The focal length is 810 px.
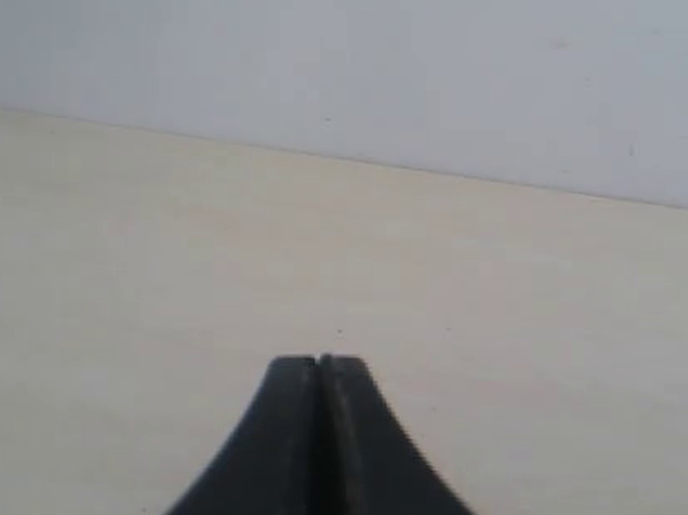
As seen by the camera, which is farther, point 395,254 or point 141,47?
point 141,47

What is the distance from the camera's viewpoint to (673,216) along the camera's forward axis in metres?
0.69

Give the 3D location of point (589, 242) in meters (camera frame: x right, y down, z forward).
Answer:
(0.186, -0.012, 0.629)

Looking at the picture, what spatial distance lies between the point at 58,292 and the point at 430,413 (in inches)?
8.98

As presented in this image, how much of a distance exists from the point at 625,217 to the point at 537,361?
0.24m

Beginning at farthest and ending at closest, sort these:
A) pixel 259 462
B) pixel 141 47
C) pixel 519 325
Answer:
pixel 141 47 → pixel 519 325 → pixel 259 462

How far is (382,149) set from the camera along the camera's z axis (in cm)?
69.5

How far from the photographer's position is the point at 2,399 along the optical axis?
1.322ft

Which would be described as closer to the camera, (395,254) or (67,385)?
(67,385)

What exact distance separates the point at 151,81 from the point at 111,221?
164 millimetres

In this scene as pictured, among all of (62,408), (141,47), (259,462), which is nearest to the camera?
(259,462)

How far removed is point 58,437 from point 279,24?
1.240ft

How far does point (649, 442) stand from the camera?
1.450 feet

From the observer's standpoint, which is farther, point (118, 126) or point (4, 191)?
point (118, 126)

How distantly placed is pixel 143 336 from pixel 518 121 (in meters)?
0.37

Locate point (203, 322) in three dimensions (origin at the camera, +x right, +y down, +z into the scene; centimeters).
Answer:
(-8.2, 3.8, 47.8)

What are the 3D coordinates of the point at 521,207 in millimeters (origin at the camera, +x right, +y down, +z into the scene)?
(144, -41, 668)

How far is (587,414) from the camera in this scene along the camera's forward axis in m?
0.45

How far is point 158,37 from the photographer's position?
25.65 inches

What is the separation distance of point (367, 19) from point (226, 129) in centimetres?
15.6

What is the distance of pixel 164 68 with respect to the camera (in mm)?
666

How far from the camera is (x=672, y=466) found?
43.0 centimetres

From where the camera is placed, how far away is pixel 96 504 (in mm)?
358
